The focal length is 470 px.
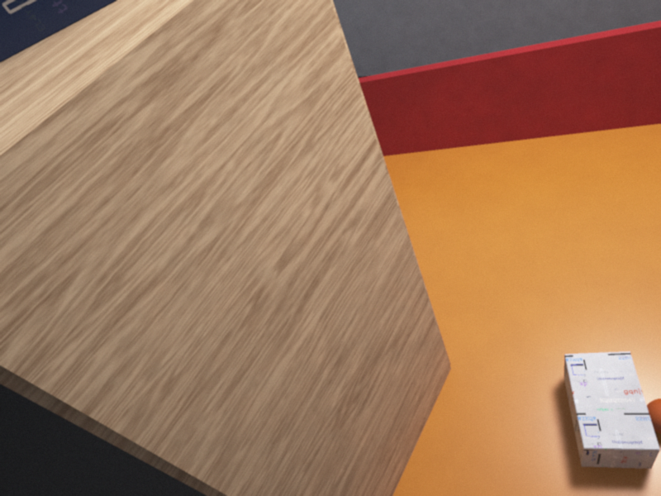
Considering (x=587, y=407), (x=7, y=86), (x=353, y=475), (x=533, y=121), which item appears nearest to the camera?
(x=7, y=86)

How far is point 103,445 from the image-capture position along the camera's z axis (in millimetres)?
2008

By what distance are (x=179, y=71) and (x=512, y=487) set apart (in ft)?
2.013

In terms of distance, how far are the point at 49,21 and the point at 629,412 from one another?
0.675 metres

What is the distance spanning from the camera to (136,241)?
254 millimetres

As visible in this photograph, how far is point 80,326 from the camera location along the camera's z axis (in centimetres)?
23.8

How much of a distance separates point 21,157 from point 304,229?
201mm

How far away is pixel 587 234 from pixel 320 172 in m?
0.623

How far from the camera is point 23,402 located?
233.8 centimetres

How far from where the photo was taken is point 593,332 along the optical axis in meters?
0.694

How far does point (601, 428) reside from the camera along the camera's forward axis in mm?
552

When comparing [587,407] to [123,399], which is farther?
[587,407]

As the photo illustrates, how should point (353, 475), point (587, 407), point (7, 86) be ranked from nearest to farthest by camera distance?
point (7, 86) → point (353, 475) → point (587, 407)

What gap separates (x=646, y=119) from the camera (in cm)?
90.9

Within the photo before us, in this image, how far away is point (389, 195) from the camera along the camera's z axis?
46.4 cm

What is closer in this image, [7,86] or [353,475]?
[7,86]

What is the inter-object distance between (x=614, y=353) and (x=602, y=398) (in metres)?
0.065

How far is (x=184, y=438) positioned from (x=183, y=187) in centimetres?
16.5

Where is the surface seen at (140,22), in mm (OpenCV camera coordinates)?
(-104, -123, 258)

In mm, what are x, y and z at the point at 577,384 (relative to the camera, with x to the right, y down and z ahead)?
(308, 171, 592)

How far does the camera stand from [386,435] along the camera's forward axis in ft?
1.905

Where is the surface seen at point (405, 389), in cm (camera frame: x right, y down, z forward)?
(9.5, 17.9, 60.0)
